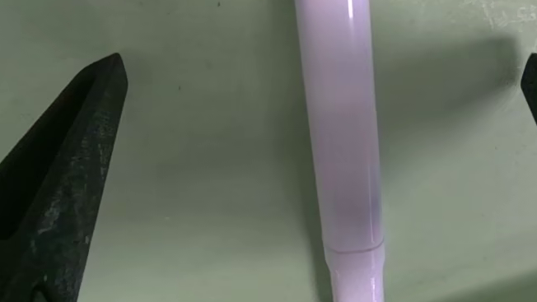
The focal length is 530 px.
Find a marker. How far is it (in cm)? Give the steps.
Position in the image: (334, 67)
Edge pixels: (303, 74), (373, 68)
Apparent span = sqrt((373 - 303)^2 + (74 - 68)^2) = 70 px
True span: about 1.5 cm
Distance from the camera = focal length * true span / apparent span = 530 * 1.5 / 70 = 11.4 cm
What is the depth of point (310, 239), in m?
0.14
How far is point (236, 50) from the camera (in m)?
0.13
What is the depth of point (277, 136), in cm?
13.4
